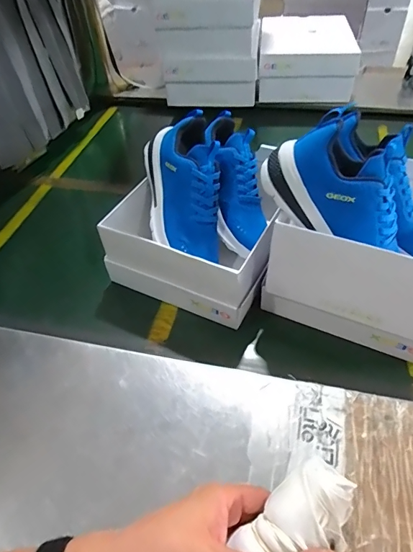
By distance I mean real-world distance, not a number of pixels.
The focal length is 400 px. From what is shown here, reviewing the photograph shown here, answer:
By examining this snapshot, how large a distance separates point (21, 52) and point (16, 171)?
0.227 m

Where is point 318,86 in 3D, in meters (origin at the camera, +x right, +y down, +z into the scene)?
(0.276, -0.468, 0.986)

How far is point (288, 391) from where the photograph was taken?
48.2 centimetres

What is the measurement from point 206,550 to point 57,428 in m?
0.281

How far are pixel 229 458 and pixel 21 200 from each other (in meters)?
0.660

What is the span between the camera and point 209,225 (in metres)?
0.613

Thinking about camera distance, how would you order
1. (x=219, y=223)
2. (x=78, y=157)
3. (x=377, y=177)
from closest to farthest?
(x=377, y=177) < (x=219, y=223) < (x=78, y=157)

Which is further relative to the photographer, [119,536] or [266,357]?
[266,357]

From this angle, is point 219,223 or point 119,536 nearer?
point 119,536

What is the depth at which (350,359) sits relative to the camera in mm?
547

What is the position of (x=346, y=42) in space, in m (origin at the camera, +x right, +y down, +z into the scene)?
(0.336, -0.560, 0.959)

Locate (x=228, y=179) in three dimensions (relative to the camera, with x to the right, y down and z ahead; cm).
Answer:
(3.5, -15.3, 63.2)

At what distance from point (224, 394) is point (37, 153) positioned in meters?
0.676

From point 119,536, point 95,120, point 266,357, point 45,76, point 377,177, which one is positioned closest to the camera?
point 119,536

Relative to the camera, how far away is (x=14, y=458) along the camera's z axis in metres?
0.447

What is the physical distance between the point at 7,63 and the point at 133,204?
0.399 m

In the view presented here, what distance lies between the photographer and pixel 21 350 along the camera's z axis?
0.535m

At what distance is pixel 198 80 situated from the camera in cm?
99.0

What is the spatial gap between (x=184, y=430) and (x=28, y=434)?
18.1 centimetres

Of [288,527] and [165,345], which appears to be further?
[165,345]

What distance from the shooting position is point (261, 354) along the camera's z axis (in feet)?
1.837

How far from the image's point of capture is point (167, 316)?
59.6cm

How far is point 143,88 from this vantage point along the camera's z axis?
1133 millimetres
